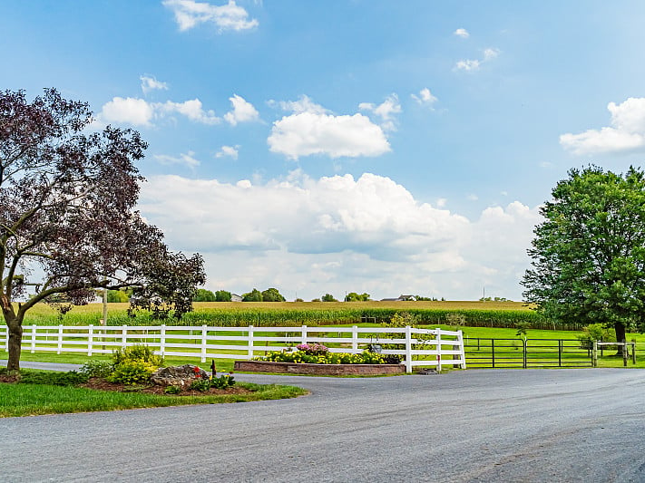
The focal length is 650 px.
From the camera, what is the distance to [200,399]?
11557 millimetres

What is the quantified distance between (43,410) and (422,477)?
22.4ft

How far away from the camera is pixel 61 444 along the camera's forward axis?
723 centimetres

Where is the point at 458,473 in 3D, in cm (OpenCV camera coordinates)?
(124, 211, 591)

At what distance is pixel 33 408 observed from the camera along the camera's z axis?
10.1 metres

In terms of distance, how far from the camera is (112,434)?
26.0 feet

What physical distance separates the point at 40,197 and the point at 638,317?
3060 cm

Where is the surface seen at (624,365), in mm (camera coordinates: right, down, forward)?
(12283, 5057, 26564)

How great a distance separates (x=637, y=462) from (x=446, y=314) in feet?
193

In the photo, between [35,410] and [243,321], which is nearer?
[35,410]

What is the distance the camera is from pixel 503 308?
69853 mm

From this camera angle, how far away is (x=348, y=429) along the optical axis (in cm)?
836

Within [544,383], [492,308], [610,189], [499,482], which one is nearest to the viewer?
[499,482]

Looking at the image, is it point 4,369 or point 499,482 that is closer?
point 499,482

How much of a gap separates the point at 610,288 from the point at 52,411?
99.3 ft

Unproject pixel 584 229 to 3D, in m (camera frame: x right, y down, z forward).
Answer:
(14.50, -0.65, 36.10)

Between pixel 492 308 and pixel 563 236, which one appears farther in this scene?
pixel 492 308

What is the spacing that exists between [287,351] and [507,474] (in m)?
14.2

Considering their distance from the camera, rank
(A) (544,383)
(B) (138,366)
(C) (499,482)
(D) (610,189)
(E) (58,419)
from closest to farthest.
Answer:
(C) (499,482) < (E) (58,419) < (B) (138,366) < (A) (544,383) < (D) (610,189)

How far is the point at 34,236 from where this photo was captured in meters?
14.6

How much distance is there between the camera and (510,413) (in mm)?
9958

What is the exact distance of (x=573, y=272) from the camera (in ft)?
115

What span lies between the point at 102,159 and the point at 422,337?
35.5ft
